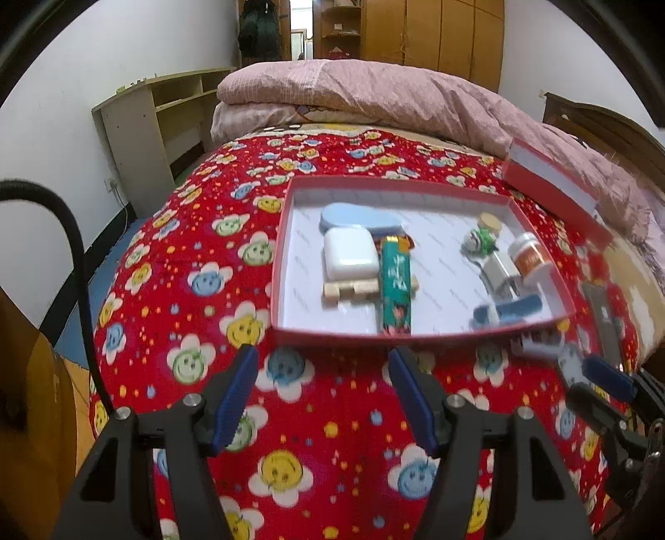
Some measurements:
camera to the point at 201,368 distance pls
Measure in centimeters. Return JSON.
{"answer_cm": 16}
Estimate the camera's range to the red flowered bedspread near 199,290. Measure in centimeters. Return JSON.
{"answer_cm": 20}
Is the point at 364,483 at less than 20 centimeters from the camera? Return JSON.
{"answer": true}
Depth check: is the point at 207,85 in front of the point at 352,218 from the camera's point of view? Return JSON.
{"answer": false}
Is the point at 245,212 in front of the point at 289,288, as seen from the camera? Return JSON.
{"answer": false}
